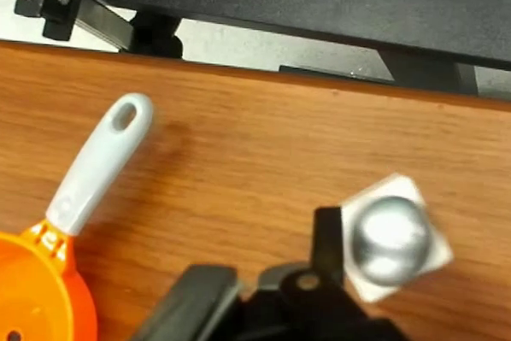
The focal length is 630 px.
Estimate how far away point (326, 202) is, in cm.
25.9
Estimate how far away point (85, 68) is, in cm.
29.7
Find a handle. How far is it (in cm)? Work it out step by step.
Location: (120, 131)
Edge pixels: (56, 226), (144, 96)
Span in the image = √((144 − 56)² + (226 − 96)²) = 157 px
Real span ≈ 6.5 cm
Depth = focal length × real span / span in the image = 630 × 6.5 / 157 = 26.1 cm
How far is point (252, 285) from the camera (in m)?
0.262
